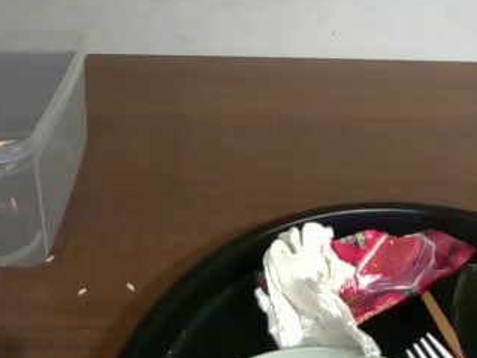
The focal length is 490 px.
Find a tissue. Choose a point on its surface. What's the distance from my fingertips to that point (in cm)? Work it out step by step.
Where the fingertips would meet: pixel (218, 293), depth ≈ 9.5 cm
Tissue: pixel (308, 285), depth ≈ 27.5 cm
Ahead = object depth - fingertip depth = 27.5 - 9.5 = 18.0 cm
Right of the fingertips ≈ 4.9 cm
Down from the fingertips ≈ 5.9 cm
Straight-line distance = sqrt(ahead^2 + right^2 + down^2) = sqrt(18.0^2 + 4.9^2 + 5.9^2) = 19.6 cm
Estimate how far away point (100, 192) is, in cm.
38.5
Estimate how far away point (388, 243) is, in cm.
31.3
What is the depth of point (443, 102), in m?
0.525
